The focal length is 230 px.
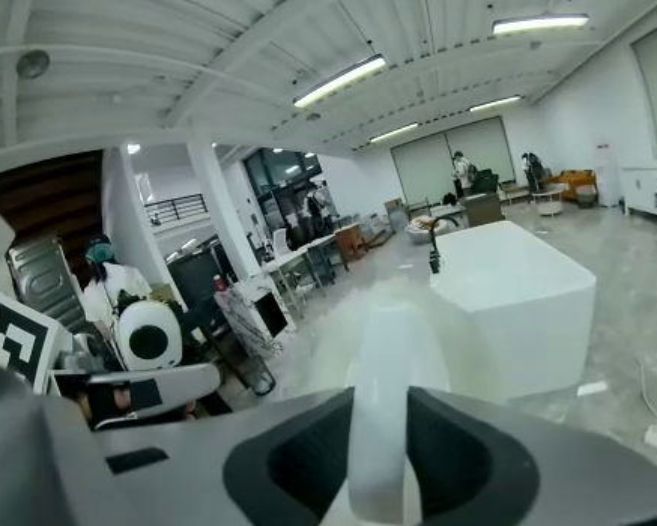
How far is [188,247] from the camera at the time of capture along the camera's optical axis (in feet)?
28.136

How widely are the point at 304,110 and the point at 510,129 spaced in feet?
17.505

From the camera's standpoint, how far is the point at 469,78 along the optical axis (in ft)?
9.914

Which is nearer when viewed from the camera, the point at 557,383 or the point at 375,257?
the point at 557,383

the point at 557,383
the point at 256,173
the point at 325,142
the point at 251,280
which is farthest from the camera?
the point at 256,173

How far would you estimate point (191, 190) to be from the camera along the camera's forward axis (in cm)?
851.4

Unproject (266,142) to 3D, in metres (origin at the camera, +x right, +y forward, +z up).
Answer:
(-1.059, 3.573, 1.952)

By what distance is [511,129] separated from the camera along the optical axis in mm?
4348

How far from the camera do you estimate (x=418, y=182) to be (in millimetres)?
6298

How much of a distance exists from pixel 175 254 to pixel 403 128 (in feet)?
27.638

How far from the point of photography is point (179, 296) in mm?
2260

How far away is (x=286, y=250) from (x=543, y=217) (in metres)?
4.600

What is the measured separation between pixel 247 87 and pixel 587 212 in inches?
208.32

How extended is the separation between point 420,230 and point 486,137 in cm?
392.8

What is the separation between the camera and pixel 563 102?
102.26 inches

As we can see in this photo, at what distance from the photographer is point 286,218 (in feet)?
29.073

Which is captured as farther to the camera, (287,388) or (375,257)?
(375,257)

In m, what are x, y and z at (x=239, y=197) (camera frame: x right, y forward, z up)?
(-3.732, 9.446, 2.696)

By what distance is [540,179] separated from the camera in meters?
3.488

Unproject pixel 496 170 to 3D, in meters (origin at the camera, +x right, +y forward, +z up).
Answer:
(4.553, 5.032, 2.737)

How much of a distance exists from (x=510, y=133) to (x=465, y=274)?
5628 mm

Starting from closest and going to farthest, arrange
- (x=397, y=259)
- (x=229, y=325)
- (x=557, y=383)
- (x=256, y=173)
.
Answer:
(x=557, y=383) → (x=229, y=325) → (x=397, y=259) → (x=256, y=173)

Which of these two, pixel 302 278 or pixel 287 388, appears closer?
pixel 287 388
